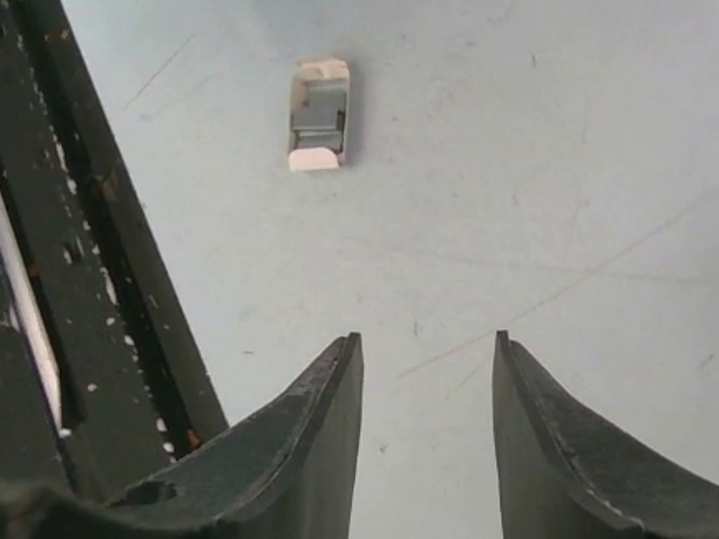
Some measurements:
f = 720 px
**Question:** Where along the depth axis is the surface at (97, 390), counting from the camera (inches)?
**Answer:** around 16.5in

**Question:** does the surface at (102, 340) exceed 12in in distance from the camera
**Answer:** yes

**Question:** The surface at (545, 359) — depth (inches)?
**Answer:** around 13.9in

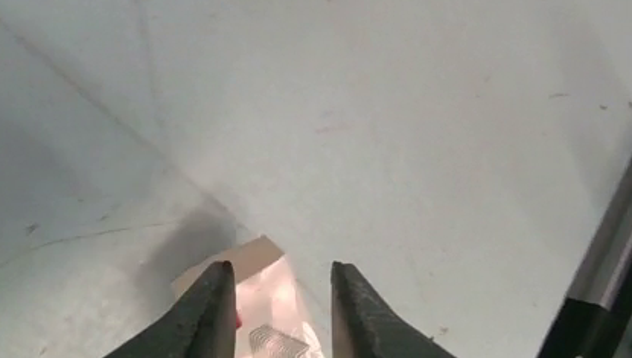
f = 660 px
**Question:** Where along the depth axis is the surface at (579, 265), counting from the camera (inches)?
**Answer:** around 13.2in

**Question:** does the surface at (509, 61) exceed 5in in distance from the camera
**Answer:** yes

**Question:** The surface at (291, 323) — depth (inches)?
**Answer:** around 6.9in

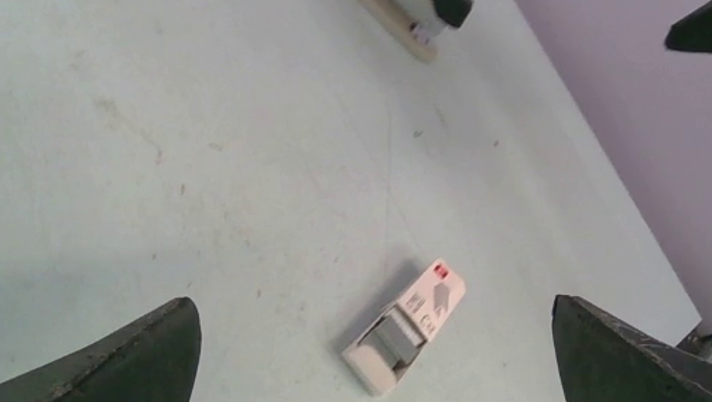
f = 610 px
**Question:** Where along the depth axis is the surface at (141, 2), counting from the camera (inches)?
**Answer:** around 13.7in

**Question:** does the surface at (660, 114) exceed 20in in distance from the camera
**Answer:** yes

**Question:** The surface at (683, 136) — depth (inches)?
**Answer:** around 28.2in

